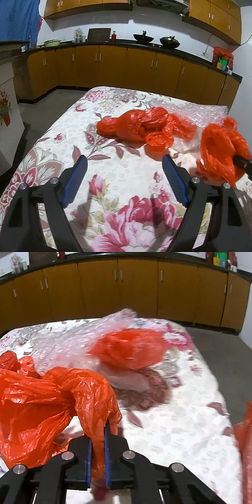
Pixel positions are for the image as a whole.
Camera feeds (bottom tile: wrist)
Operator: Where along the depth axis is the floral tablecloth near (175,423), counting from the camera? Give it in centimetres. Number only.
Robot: 17.5
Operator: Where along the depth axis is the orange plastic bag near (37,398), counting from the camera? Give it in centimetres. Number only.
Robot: 10.3
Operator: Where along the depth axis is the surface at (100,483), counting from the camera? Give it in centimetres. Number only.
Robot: 12.1
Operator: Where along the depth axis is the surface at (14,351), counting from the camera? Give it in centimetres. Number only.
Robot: 30.3
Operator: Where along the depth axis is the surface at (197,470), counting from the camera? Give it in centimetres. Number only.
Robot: 13.1
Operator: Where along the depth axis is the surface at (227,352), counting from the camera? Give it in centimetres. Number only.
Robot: 127.8
